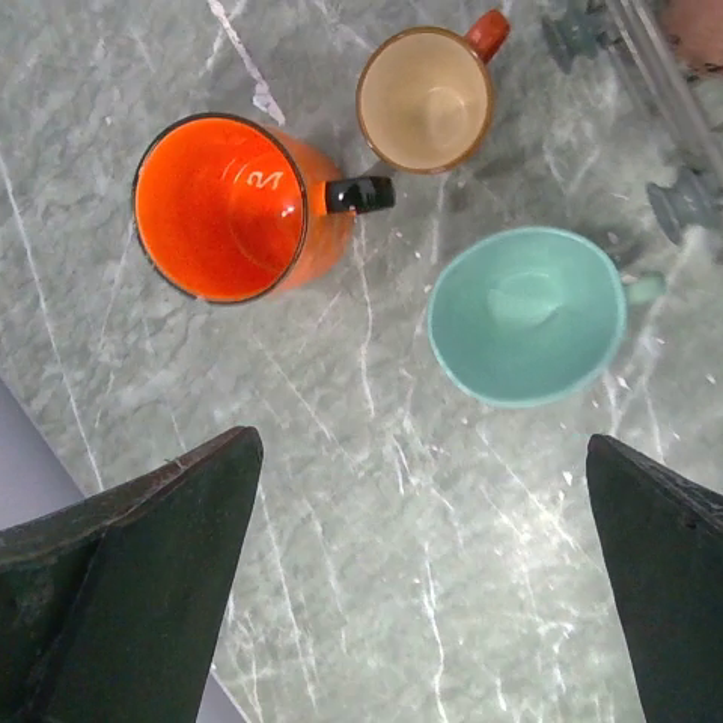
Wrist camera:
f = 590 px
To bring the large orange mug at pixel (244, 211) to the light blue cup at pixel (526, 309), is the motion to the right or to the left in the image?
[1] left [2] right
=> [2]
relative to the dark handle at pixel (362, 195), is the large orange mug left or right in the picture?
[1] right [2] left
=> [2]
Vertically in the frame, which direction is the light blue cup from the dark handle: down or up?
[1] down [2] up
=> [1]
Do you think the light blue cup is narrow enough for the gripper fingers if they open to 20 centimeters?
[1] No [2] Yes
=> [2]
